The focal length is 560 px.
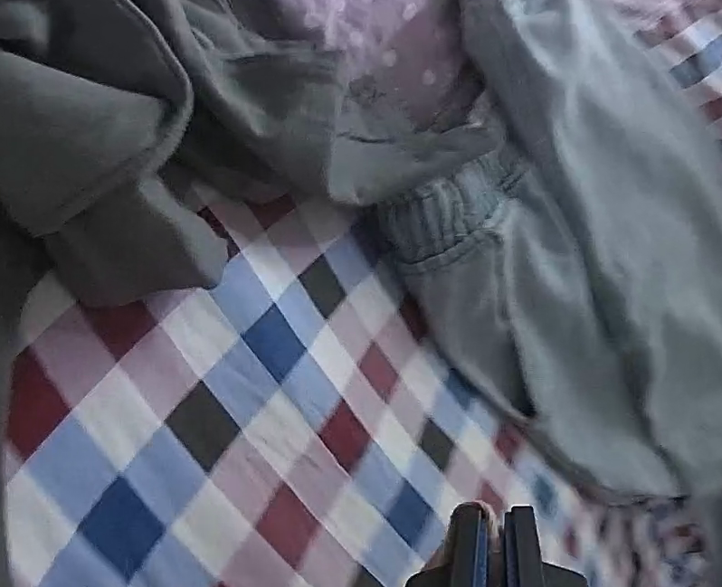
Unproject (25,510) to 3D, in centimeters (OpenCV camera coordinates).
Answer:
(-10.3, 5.6, 13.4)

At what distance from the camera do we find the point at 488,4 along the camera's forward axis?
1.001 ft

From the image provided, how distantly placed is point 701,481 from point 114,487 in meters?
0.52

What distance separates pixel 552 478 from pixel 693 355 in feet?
0.66

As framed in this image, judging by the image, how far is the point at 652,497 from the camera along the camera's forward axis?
43.3 cm

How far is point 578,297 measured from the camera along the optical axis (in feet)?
1.18

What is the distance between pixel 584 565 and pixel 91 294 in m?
0.37

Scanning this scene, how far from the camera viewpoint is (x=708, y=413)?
1.482 ft

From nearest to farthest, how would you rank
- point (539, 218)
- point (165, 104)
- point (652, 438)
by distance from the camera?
point (165, 104) < point (539, 218) < point (652, 438)

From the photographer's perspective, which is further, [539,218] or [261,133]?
[539,218]

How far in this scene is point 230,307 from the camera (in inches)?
8.54

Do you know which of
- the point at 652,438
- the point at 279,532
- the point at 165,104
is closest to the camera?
the point at 165,104

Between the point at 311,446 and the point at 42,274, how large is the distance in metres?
0.12

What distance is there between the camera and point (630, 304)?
37.8cm

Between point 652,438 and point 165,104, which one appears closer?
point 165,104

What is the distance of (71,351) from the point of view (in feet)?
0.54

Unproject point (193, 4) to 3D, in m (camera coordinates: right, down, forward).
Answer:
(-0.082, -0.131, 0.222)

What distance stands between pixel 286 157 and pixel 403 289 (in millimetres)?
118

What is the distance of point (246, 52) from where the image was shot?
22.0cm

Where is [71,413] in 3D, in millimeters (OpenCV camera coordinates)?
(-94, 33, 157)

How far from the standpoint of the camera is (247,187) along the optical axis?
0.23m

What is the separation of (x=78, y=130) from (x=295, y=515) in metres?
0.15

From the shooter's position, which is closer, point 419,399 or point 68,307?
point 68,307
